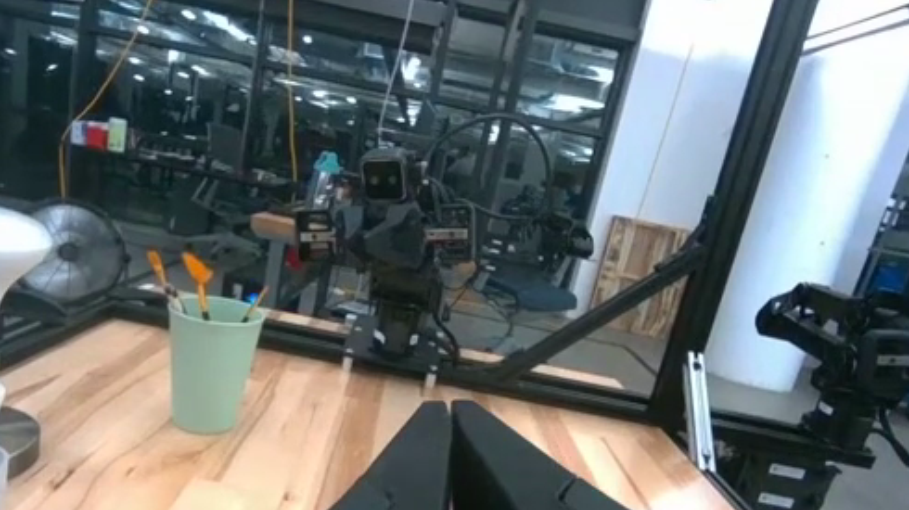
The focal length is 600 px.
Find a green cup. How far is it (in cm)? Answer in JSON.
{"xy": [216, 342], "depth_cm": 49.3}
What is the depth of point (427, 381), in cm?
74.5
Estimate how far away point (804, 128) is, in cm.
352.3
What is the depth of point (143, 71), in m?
3.934
